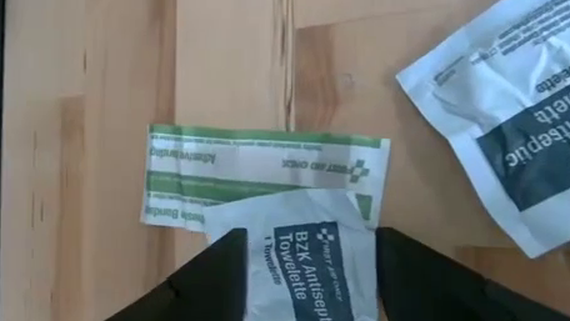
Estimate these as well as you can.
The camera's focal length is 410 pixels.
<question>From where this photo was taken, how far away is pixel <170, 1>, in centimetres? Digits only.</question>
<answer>14.1</answer>
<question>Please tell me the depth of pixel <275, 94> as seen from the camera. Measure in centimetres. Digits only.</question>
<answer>12.4</answer>
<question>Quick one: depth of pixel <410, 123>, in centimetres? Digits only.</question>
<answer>10.9</answer>
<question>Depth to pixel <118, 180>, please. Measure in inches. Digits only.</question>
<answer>5.8</answer>
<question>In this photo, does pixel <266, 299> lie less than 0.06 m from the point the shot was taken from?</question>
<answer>No.</answer>
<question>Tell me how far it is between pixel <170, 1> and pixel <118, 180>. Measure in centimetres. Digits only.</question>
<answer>6.6</answer>
